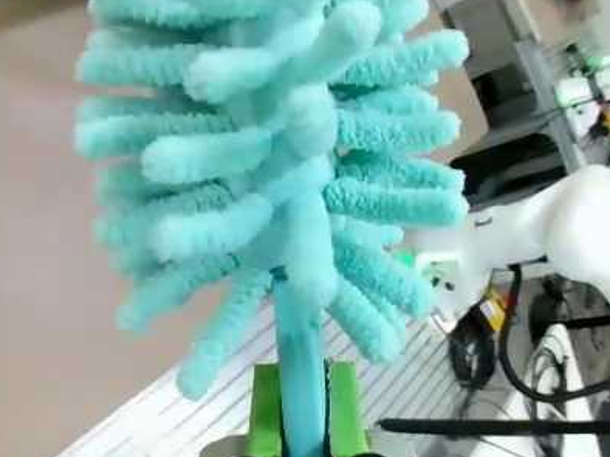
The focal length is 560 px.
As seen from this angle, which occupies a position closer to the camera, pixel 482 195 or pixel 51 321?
pixel 51 321

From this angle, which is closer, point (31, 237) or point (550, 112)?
point (31, 237)

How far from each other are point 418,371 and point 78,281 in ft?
2.362

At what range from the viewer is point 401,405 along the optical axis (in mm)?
999

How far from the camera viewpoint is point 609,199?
2.863ft

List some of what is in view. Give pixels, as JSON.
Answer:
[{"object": "teal duster", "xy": [274, 116]}]

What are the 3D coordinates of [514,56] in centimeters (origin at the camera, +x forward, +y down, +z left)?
(190.5, -63.8, -76.5)

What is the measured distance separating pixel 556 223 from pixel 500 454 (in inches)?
19.18

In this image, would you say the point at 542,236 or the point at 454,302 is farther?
the point at 454,302

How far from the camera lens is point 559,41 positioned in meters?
1.896

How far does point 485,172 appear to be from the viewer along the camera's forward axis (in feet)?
8.097

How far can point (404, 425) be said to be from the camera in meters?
0.781

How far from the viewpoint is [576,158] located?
1885 mm

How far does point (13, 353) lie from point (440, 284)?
0.809 metres

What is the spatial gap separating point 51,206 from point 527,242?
2.541 feet

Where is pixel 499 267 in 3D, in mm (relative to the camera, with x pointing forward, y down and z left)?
(1021, 70, -368)

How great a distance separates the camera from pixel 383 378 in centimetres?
98.0

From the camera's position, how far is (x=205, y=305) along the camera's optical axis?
61.3cm
